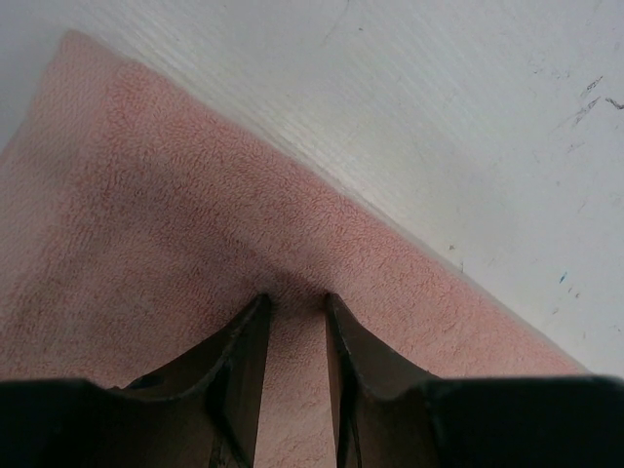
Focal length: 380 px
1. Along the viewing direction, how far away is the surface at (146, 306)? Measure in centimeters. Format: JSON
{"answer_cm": 13.9}
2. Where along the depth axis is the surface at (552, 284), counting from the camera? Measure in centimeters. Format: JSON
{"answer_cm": 20.0}
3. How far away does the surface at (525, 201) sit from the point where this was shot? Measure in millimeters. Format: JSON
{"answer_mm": 180}
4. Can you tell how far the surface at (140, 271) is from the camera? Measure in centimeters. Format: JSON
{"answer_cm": 13.5}
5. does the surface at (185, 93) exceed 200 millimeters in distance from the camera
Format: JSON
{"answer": false}
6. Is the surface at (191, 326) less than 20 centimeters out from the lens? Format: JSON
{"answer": true}
